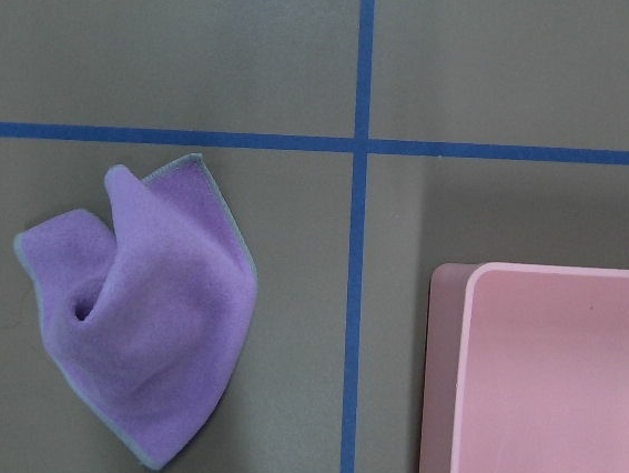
From the camera's viewpoint, the closer of the pink bin at (x=565, y=381) and the purple cloth at (x=148, y=316) is the purple cloth.
The scene depth at the surface at (x=202, y=116) is 35.7 centimetres.
Measured in 3D, the distance from the purple cloth at (x=148, y=316) to the pink bin at (x=565, y=381) is 29.3 centimetres.
The 3D distance between the surface at (x=189, y=182) and the surface at (x=525, y=126) comes to 24.1 centimetres.
The depth of the surface at (x=566, y=113) is 36.6 centimetres.
